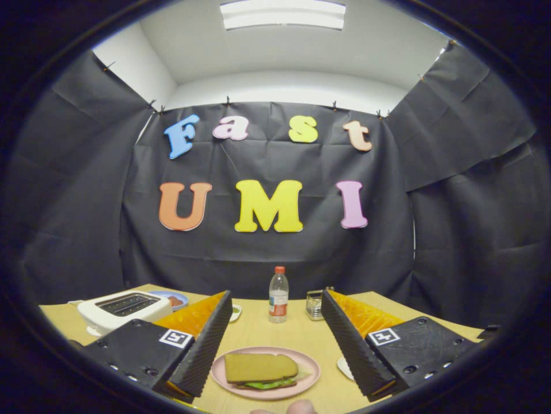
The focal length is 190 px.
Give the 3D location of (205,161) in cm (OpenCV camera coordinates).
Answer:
(-42.6, -31.5, 104.3)

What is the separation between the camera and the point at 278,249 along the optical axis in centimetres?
93.8

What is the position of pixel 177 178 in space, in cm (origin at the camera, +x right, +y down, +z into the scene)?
(-59.3, -19.9, 99.8)

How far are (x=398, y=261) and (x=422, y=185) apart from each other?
54.3 centimetres

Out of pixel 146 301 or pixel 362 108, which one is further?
pixel 362 108

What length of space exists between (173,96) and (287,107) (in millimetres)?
1231

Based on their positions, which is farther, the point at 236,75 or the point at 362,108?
the point at 236,75

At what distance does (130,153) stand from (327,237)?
138.2 centimetres

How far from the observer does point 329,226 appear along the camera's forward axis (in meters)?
0.974

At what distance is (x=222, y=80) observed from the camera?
1.375 metres

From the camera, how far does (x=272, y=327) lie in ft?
1.524

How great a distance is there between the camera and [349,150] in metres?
1.073

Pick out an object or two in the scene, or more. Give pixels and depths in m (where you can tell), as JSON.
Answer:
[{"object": "wooden table", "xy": [254, 336], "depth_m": 0.402}, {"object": "bottle", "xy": [278, 294], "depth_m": 0.514}, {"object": "toaster", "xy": [123, 310]}]

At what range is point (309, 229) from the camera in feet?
3.209

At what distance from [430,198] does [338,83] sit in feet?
4.975

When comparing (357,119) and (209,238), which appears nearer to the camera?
(209,238)

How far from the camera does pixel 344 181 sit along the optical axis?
1035 millimetres

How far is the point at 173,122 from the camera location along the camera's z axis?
1093 mm
